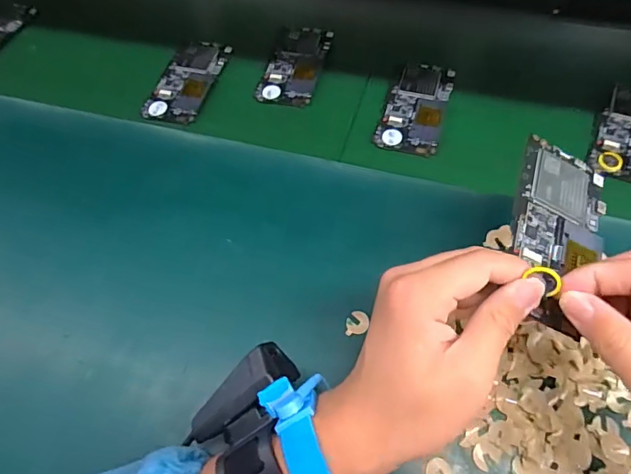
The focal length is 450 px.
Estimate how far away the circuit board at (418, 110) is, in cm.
48.2
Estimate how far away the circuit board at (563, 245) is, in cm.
28.9
